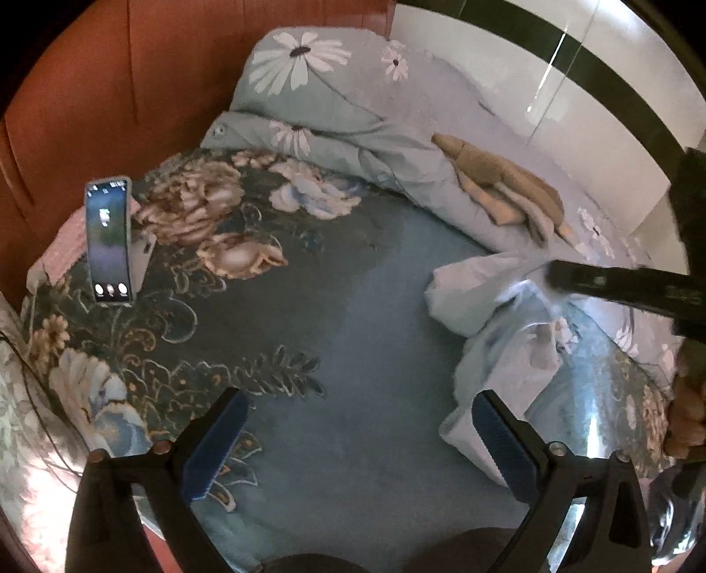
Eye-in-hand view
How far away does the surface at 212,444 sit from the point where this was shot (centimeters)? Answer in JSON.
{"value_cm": 7}

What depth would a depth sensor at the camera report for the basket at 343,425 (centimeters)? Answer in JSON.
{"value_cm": null}

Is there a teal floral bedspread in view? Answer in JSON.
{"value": true}

